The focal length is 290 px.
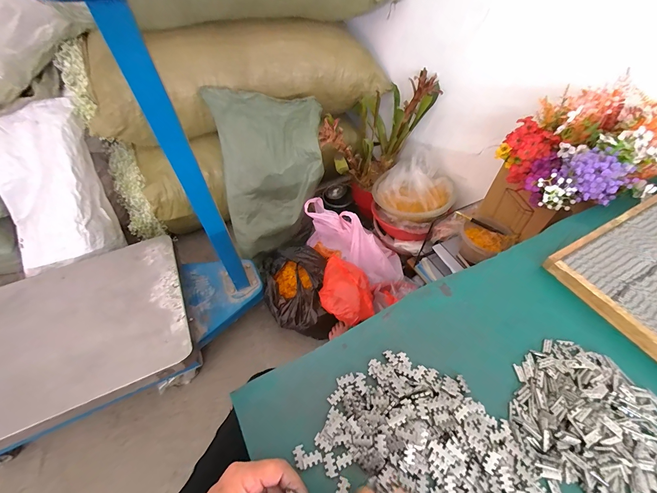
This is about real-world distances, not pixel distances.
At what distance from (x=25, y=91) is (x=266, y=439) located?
141.9 cm

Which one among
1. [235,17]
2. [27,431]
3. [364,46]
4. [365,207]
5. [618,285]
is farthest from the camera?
[365,207]

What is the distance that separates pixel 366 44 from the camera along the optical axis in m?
1.085

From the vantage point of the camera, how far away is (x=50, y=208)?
1.087 meters

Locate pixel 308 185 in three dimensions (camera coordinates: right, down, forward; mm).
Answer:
(-70, -215, 1038)

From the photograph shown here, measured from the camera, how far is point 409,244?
1.093m

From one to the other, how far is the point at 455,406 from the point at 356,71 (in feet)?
3.815

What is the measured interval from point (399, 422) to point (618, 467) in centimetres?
23.4

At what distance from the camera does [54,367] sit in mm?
807

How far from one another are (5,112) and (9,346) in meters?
0.866

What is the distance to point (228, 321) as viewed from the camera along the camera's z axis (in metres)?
0.981

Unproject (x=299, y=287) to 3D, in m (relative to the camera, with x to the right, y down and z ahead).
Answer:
(-0.101, 0.144, 1.019)

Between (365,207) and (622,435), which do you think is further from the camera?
(365,207)

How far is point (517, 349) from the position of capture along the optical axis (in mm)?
398

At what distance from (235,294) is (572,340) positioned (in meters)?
0.920

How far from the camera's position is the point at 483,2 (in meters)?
0.843

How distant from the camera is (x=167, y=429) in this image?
947 millimetres

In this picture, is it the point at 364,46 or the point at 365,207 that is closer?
the point at 364,46

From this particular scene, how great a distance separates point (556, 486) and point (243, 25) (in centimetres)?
128.1

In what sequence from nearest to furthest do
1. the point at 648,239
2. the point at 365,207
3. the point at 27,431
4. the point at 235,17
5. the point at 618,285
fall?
the point at 618,285, the point at 648,239, the point at 27,431, the point at 235,17, the point at 365,207

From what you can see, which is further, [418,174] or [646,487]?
[418,174]

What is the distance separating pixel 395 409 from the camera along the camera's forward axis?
334mm

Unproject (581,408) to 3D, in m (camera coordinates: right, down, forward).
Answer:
(0.295, 0.189, 0.343)
